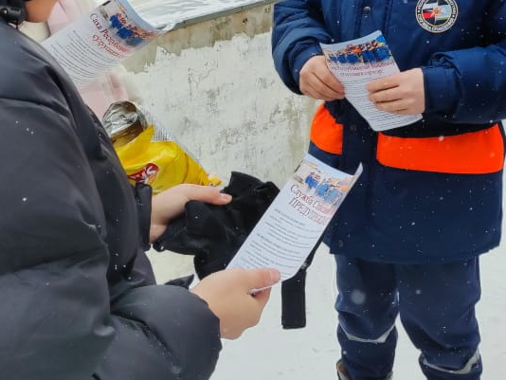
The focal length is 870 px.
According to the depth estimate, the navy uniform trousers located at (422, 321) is 1.9m from the camera.
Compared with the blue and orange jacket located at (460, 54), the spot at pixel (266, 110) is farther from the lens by 1.2m.
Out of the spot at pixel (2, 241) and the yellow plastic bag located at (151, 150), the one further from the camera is the yellow plastic bag located at (151, 150).
